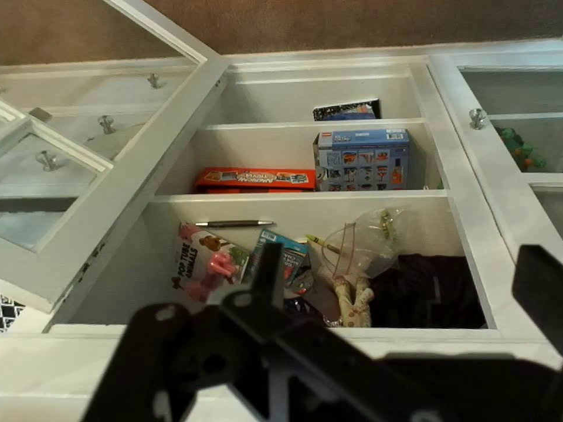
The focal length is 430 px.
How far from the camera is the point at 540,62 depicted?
40.77 inches

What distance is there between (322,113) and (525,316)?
88.2cm

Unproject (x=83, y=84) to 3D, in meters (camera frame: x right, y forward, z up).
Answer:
(-0.526, 1.200, 0.338)

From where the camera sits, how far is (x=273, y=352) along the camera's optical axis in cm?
9.3

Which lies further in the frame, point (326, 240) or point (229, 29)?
point (229, 29)

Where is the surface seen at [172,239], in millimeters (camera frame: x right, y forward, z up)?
(-197, 800, -52)

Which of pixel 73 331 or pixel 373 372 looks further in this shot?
pixel 73 331

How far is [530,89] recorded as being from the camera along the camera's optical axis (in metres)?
1.050

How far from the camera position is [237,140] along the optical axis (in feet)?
3.250

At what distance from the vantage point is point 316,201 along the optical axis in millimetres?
713

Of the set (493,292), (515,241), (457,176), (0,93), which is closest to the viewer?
(493,292)

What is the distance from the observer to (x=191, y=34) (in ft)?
4.127

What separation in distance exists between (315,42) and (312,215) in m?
0.696

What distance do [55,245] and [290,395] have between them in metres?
0.525

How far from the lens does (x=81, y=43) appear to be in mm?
1319

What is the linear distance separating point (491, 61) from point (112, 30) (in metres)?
1.047

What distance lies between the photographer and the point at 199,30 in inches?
49.17
